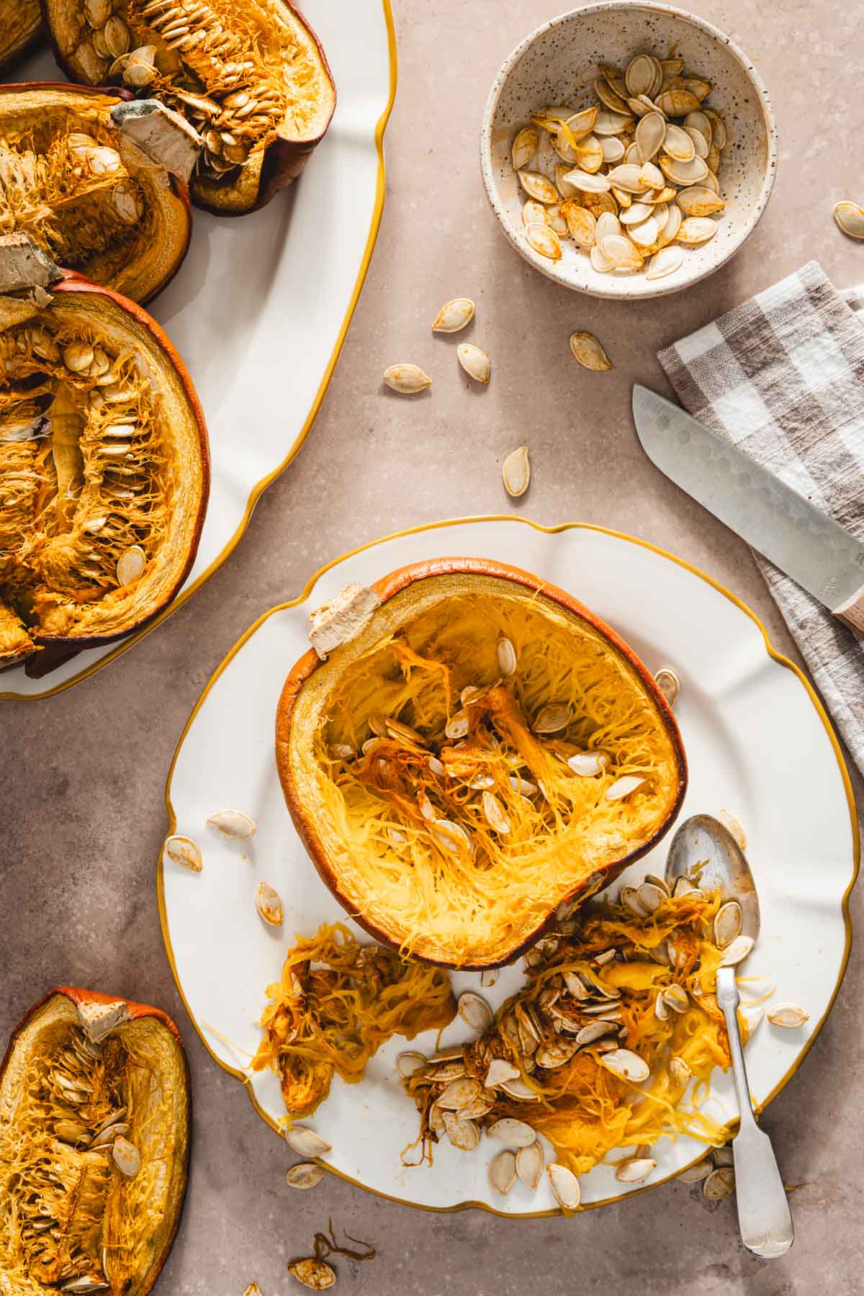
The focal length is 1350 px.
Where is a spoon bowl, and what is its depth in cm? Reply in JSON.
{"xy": [714, 866], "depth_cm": 56.2}
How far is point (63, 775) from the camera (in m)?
0.59
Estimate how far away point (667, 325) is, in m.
0.58
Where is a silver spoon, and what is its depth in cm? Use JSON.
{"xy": [747, 1145], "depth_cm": 55.1}
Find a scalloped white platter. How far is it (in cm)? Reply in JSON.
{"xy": [728, 767], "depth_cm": 56.7}
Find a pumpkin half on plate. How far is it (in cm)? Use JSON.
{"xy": [470, 757], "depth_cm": 55.1}
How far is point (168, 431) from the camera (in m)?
0.51
